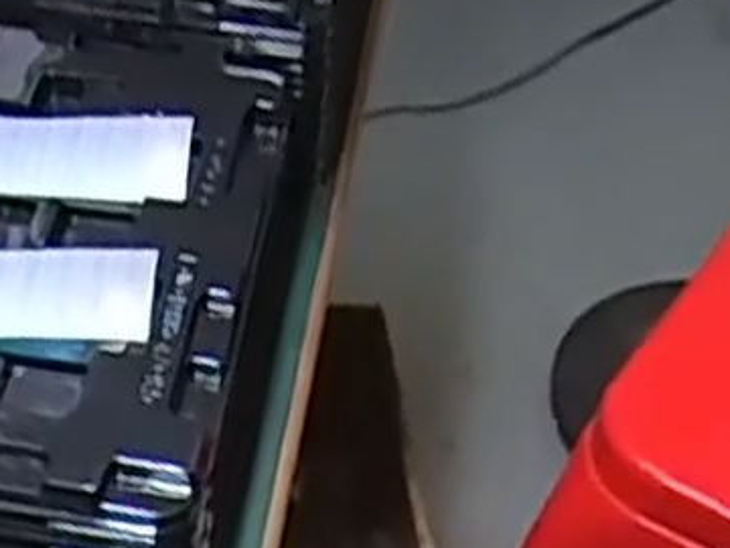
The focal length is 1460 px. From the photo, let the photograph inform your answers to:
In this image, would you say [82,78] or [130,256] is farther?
[82,78]

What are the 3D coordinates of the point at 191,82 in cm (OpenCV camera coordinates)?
(-6.5, -7.2, 54.5)

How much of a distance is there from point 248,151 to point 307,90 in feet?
0.143

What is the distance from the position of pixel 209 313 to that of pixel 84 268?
0.145 ft

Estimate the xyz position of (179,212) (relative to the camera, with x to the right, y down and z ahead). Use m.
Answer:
(-0.064, -0.021, 0.501)

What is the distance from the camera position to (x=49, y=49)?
549mm

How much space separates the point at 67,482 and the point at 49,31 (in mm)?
219

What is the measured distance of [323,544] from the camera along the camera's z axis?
111.2cm

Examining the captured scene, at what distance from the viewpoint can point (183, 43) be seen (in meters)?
0.562

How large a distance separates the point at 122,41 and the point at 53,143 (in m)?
0.063

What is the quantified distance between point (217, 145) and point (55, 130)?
5.9cm

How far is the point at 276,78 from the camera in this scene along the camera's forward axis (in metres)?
0.560

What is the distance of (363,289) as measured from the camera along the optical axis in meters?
1.826

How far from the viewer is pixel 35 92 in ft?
1.785

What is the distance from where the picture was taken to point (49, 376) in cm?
44.1

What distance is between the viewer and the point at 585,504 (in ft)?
3.019

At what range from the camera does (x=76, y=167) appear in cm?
51.2

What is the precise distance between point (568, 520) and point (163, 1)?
0.497 meters

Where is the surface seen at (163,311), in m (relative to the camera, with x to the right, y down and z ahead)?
(-0.064, 0.012, 0.459)
